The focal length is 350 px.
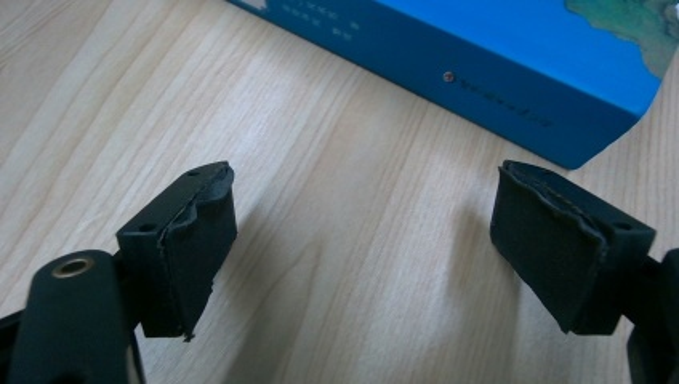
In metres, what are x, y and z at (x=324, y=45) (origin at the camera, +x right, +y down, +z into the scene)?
(-0.006, -0.054, 0.128)

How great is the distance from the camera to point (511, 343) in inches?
3.54

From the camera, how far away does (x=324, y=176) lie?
4.31 inches

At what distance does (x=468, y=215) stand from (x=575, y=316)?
1.67 inches

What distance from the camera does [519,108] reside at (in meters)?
0.10

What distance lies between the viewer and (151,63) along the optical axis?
12.9 centimetres

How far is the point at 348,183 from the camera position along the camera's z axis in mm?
109

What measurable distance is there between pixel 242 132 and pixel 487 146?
8.1 cm

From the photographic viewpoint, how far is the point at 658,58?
0.09 m

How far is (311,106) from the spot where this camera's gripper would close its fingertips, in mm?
38

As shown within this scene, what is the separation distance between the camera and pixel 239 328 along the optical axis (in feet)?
0.30

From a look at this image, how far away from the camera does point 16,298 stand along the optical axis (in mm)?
91

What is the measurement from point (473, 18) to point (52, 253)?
13.8 centimetres

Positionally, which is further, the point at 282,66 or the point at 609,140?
the point at 282,66

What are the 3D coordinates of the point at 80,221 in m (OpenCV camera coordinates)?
(-0.078, 0.009, 0.103)

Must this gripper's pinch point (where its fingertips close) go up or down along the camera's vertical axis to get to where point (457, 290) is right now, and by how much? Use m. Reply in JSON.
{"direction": "down", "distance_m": 0.025}

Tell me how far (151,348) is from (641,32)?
155 millimetres

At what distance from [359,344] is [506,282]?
0.04 metres

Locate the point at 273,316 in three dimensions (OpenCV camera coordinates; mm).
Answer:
(-18, 33, 93)

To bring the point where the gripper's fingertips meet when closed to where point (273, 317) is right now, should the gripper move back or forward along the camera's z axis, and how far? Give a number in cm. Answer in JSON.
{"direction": "back", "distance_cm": 1.9}

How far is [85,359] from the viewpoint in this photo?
45 mm

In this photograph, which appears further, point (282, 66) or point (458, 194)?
point (282, 66)

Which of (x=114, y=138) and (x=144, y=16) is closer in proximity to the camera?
(x=114, y=138)

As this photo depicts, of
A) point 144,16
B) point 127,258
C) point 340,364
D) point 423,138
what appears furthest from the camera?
point 144,16

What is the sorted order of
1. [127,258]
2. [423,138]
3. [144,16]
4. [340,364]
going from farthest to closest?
[144,16] > [423,138] > [340,364] > [127,258]

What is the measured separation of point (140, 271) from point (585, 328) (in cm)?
8.4

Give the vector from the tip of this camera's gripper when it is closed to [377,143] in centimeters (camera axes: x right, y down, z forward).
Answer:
(0.3, -1.8, 0.3)
